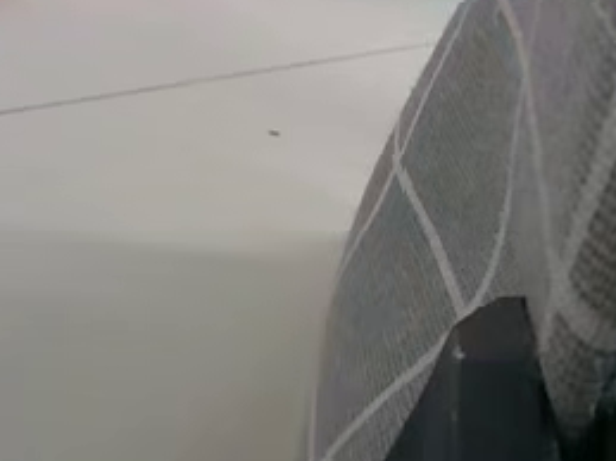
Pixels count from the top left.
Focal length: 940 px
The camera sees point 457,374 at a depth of 6.8cm.
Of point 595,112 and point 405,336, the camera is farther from point 405,336.
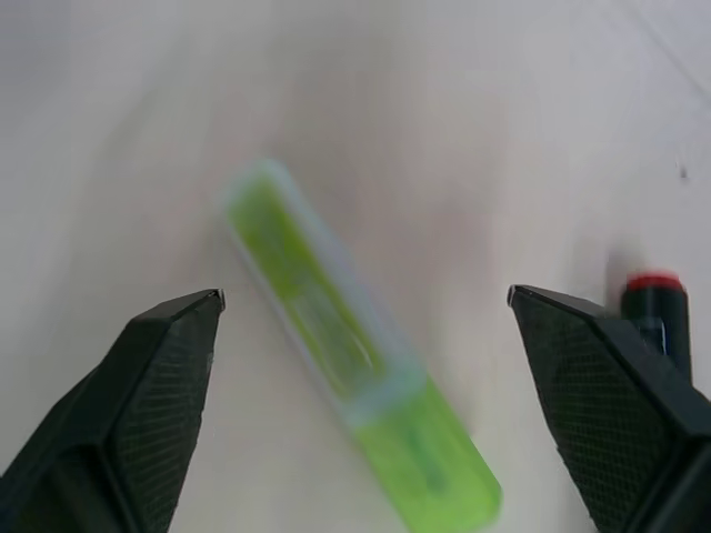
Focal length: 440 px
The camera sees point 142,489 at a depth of 6.2cm.
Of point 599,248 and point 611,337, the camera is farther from point 599,248.
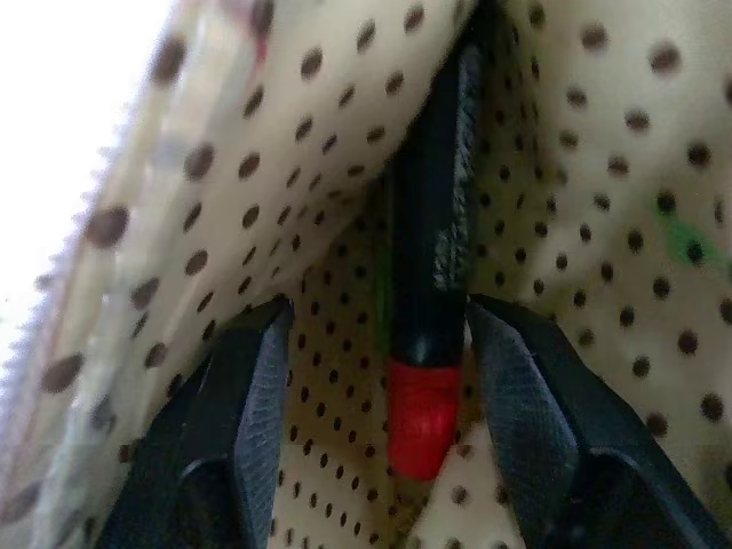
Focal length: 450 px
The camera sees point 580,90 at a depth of 8.1cm.
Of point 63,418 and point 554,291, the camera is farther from point 554,291.
